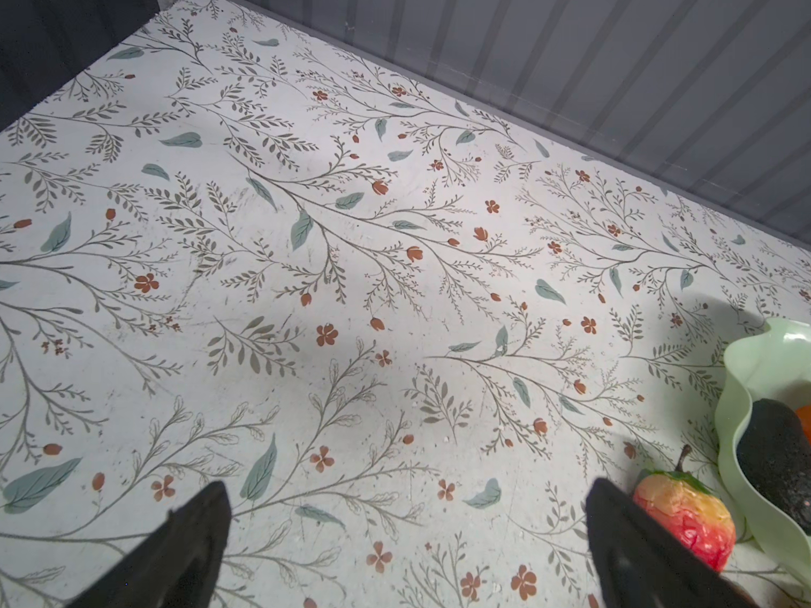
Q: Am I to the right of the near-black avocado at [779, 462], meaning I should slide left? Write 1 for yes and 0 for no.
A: 0
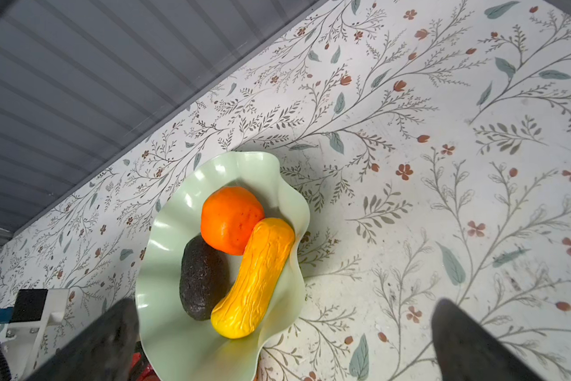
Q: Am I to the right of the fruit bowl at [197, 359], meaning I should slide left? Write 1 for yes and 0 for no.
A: 1
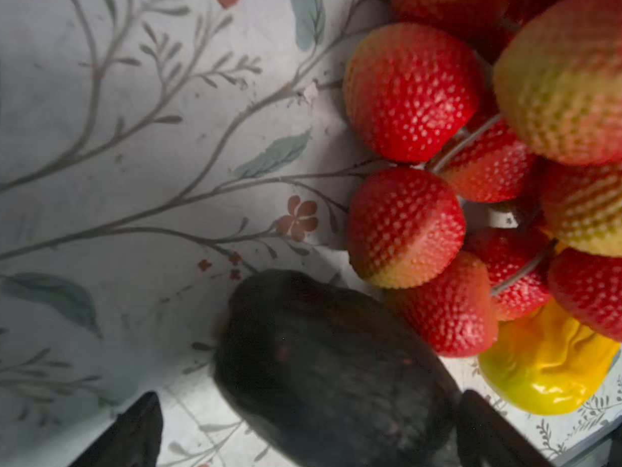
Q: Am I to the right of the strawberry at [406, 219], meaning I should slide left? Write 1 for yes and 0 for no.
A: 0
